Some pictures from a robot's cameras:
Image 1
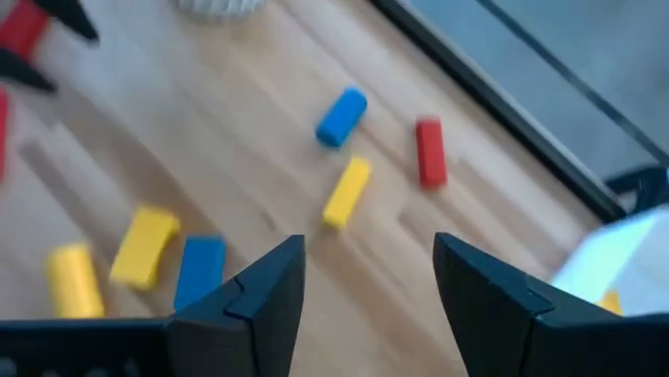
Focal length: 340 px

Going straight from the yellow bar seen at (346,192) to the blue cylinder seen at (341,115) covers 82 millimetres.
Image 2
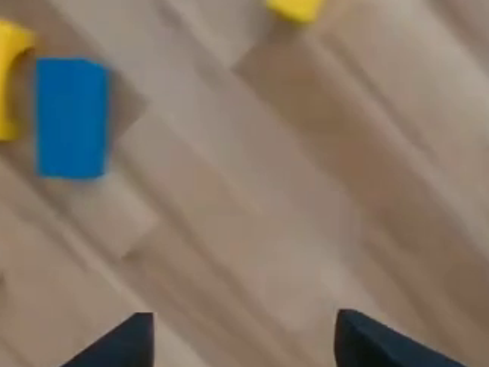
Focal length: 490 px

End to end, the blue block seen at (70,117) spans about 61 millimetres.
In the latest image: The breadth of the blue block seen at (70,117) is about 38 millimetres.
